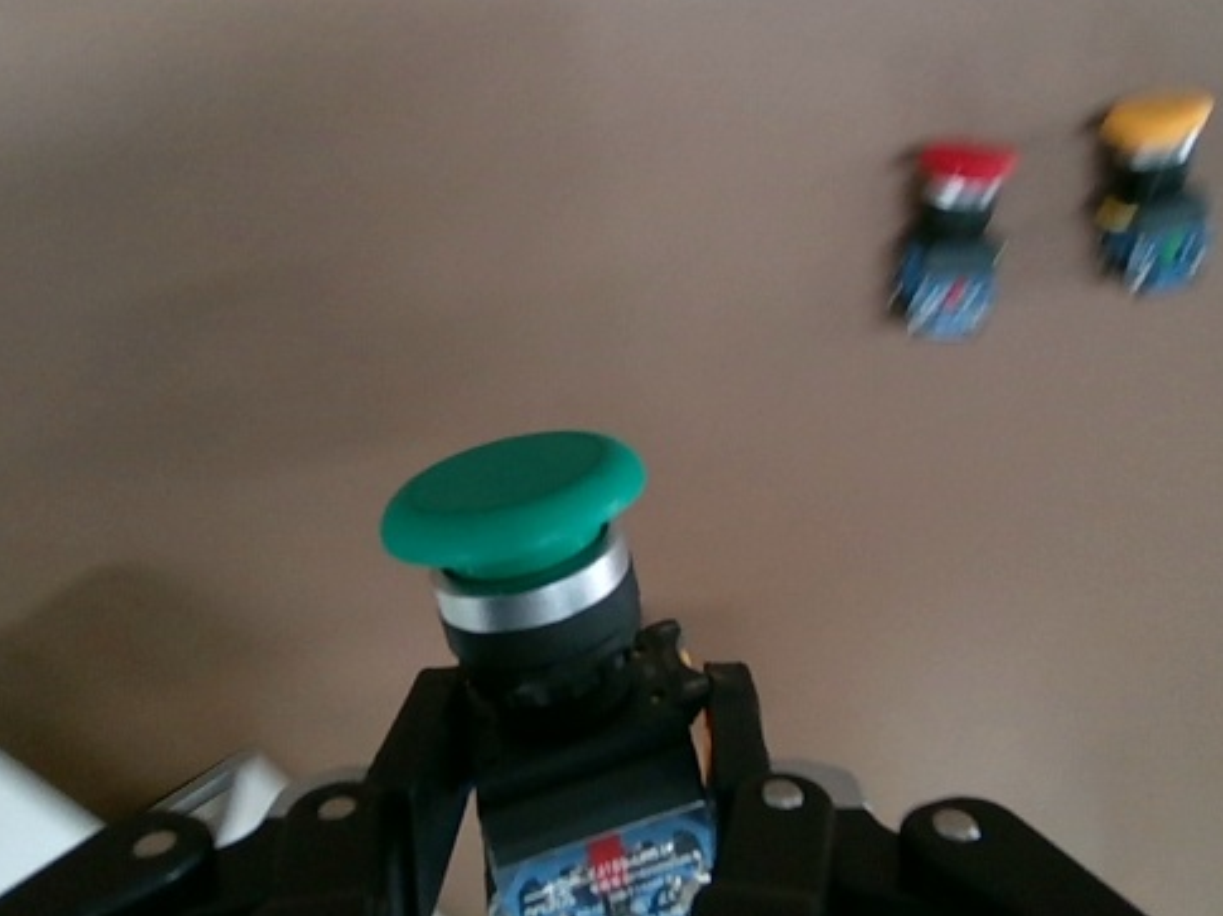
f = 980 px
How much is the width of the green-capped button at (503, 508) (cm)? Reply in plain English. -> Side to side, the width of the green-capped button at (503, 508) is about 3.8 cm.
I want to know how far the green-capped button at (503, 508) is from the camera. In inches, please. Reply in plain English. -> From the lens, the green-capped button at (503, 508) is about 5.2 in away.
